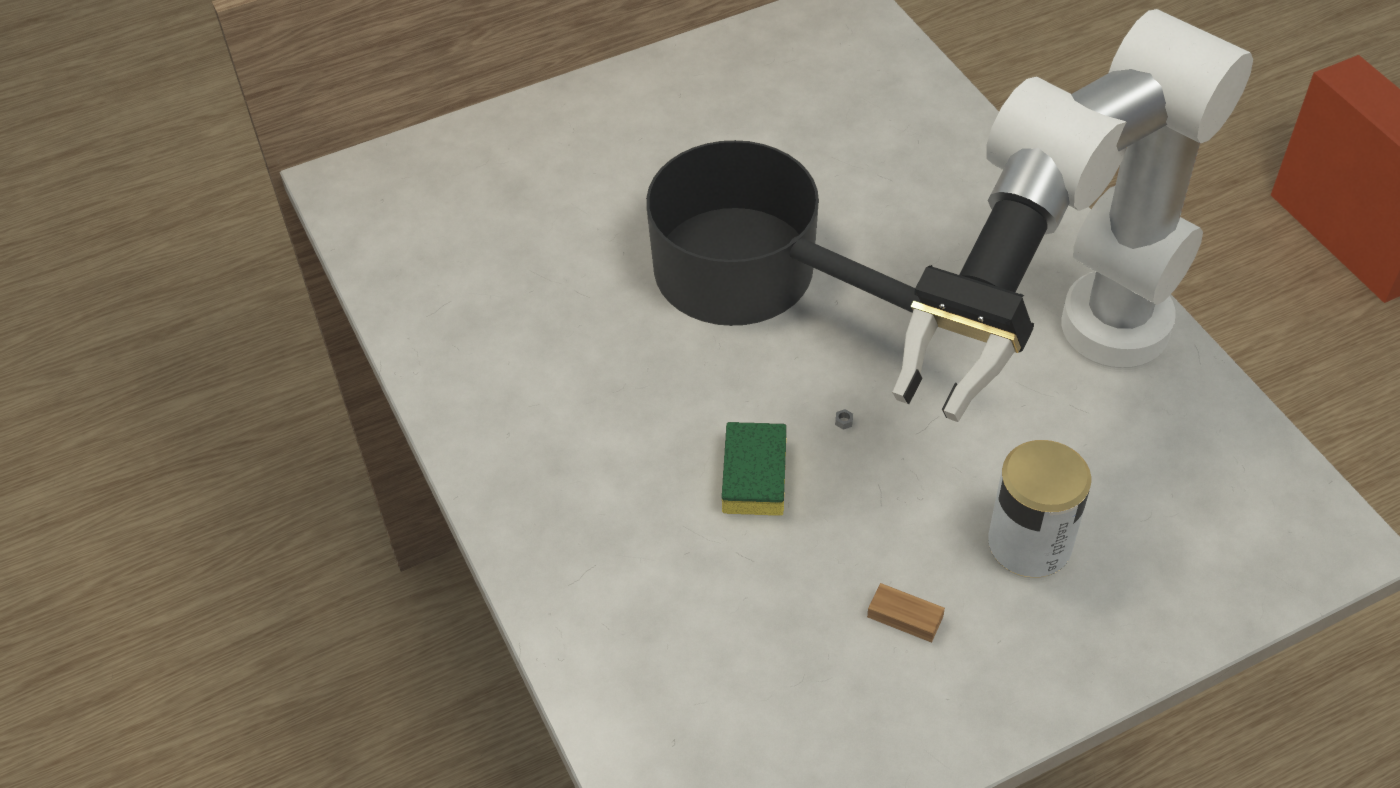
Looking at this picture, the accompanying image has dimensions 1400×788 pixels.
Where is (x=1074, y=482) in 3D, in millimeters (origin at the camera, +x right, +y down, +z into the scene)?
(311, 74, 1316)

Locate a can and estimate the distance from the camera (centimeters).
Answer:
(1038, 508), 130.4 centimeters

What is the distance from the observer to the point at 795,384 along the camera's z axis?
1531mm

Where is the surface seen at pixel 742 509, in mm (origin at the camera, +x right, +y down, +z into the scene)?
(38, 104, 1429)

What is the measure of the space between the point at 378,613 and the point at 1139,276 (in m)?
1.319

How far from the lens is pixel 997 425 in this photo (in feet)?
4.897

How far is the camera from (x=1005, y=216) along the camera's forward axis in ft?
4.177

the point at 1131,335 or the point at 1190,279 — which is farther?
the point at 1190,279

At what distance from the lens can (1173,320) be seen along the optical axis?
1525mm

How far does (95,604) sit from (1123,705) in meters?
1.628

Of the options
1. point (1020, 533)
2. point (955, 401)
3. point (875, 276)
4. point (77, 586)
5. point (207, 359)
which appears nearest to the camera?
point (955, 401)

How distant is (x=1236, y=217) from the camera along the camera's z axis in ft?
9.127

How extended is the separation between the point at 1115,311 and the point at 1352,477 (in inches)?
44.39

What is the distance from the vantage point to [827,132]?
1753 millimetres

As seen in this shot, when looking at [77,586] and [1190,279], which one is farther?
[1190,279]

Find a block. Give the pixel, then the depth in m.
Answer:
[905, 612], 1.350 m

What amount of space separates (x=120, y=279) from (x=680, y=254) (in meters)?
1.593

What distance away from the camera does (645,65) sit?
1.832 metres

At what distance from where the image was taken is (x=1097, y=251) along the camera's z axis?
1455 mm
